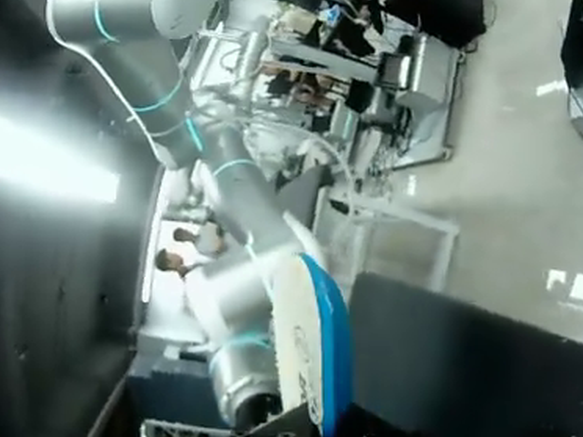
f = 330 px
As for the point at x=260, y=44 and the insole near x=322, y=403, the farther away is the point at x=260, y=44.
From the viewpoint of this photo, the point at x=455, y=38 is 1.63 metres away.
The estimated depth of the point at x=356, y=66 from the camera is 1.86 metres.
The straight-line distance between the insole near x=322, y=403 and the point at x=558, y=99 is 1.45 metres.
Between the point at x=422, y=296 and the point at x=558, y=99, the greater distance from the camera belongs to the point at x=558, y=99.
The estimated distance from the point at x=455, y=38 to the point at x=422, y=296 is 1.89 metres.
